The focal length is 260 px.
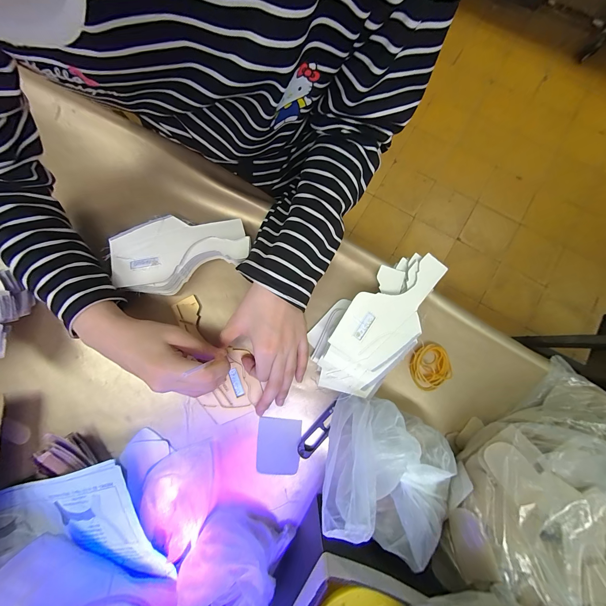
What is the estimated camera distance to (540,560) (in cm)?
22.1

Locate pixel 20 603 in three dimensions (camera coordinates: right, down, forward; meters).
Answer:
(-0.232, 0.247, 0.217)

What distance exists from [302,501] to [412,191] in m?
1.142

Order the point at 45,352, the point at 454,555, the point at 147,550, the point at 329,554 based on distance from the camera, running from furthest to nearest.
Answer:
1. the point at 45,352
2. the point at 147,550
3. the point at 454,555
4. the point at 329,554

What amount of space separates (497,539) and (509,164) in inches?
52.75

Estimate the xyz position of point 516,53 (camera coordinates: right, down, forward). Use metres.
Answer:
(0.928, -1.085, 1.146)

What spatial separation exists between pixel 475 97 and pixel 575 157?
0.506 m

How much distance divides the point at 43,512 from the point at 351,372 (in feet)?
1.257

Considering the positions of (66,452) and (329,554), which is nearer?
(329,554)

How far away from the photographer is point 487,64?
1.195 m

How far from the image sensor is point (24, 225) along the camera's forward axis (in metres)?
0.273

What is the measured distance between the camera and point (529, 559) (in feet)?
0.742

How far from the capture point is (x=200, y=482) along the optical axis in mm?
300

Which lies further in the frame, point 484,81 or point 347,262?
point 484,81

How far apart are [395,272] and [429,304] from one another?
63 mm

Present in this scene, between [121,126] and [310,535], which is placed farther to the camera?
[121,126]

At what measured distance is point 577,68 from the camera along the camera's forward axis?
3.584 feet

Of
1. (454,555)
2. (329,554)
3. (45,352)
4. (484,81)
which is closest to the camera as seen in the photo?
(329,554)

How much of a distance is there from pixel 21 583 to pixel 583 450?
0.515 metres

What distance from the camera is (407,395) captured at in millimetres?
331

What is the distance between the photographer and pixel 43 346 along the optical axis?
0.342 meters

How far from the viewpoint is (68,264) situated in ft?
0.925

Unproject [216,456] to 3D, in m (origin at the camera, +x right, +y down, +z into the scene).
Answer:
(-0.103, 0.184, 0.316)
